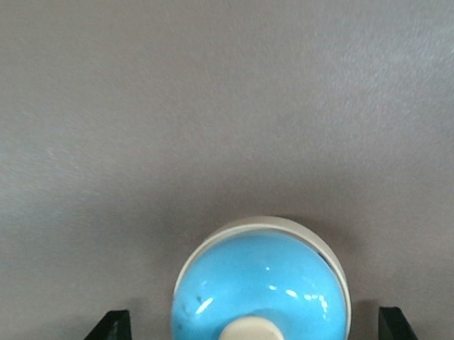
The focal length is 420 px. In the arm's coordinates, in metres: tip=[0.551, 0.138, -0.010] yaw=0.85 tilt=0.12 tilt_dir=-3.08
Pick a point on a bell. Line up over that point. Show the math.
Bell: at (260, 329)
Spot straight below the gripper: (254, 316)
Offset right in the image: about 0.007 m
Offset up in the image: about 0.013 m (as if seen from straight overhead; perspective puts the point's pixel below the landing spot)
Image right, in the arm's axes = (cos(yaw), sin(yaw)) = (cos(0.85), sin(0.85)) = (0.660, 0.751)
Image up, in the arm's axes = (-sin(yaw), cos(yaw)) = (-0.751, 0.660)
Move = offset right * image right + offset up * image up = 0.007 * (0.660, 0.751) + 0.013 * (-0.751, 0.660) = (-0.005, 0.014) m
New position = tip + move = (0.551, 0.138) + (-0.005, 0.014) = (0.546, 0.152) m
Distance to move = sqrt((-0.005)^2 + 0.014^2) = 0.015 m
Lined up already (within 0.02 m)? 0.015 < 0.02, so yes
